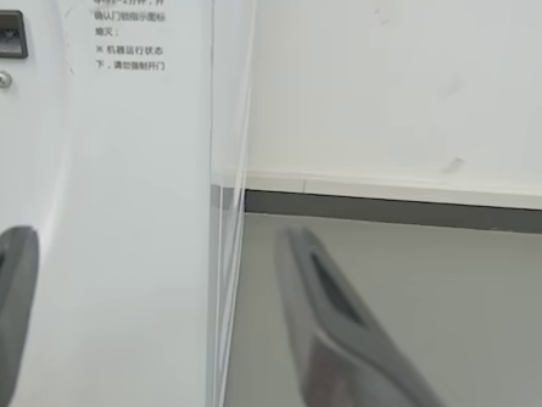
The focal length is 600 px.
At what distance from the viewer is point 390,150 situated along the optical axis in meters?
0.949

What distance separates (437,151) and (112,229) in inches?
28.73

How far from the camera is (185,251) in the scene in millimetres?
303

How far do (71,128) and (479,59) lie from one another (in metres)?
0.724

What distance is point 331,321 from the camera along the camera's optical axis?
9.1cm

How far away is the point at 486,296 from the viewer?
88.2cm

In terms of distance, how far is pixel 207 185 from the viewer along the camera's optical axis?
0.284 metres

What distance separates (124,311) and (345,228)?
705 mm

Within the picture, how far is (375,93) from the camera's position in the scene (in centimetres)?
90.3

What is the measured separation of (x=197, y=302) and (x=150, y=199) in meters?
0.070

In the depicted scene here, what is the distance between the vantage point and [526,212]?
3.236 ft

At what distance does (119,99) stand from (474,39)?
706mm

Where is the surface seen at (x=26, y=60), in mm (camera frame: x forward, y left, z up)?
(268, 115, 68)

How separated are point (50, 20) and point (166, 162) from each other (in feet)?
0.268

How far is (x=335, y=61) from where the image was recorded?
2.887ft

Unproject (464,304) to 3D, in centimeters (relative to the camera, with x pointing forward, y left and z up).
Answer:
(86.6, -25.3, -13.4)

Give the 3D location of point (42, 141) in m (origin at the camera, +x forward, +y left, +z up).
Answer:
(0.289, 0.115, 0.032)

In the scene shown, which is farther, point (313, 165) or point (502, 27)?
point (313, 165)

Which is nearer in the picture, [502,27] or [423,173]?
[502,27]

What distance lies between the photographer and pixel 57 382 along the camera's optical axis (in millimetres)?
363
